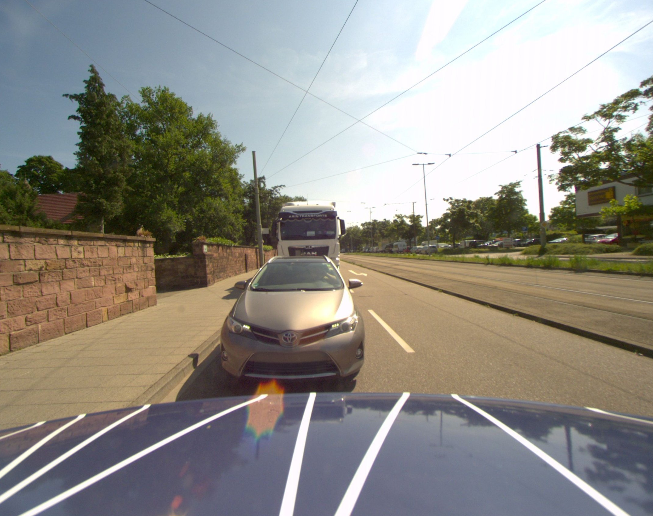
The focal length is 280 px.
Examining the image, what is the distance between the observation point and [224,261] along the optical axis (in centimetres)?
1530

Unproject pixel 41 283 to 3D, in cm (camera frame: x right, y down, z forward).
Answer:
(-491, 44, 451)

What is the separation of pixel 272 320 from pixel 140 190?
90.8 ft

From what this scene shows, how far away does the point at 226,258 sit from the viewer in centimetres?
1571

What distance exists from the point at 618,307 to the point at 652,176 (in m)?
17.6

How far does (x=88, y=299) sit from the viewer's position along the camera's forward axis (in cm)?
547

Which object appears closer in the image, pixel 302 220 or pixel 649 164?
pixel 302 220

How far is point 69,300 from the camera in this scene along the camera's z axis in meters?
5.03

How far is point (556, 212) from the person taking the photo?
178 ft

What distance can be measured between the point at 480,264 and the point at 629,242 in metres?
15.9

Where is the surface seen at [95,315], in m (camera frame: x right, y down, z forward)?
(-4.94, 1.23, 5.65)

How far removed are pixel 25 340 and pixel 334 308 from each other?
503 centimetres

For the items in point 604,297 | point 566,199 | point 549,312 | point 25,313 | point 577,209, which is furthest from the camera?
point 566,199

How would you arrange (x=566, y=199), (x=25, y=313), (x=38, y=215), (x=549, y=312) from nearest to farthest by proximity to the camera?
(x=25, y=313), (x=549, y=312), (x=38, y=215), (x=566, y=199)

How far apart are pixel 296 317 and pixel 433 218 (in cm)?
4801

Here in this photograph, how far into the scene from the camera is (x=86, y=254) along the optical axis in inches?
216

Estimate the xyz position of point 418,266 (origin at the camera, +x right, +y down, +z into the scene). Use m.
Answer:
(6.90, 0.65, 21.35)

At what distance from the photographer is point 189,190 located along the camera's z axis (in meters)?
31.4

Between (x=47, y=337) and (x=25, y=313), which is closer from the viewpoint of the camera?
(x=25, y=313)

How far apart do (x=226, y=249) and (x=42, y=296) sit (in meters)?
11.2

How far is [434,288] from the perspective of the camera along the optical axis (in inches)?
428

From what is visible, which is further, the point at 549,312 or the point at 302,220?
the point at 302,220

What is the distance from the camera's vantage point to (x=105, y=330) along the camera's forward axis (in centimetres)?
577
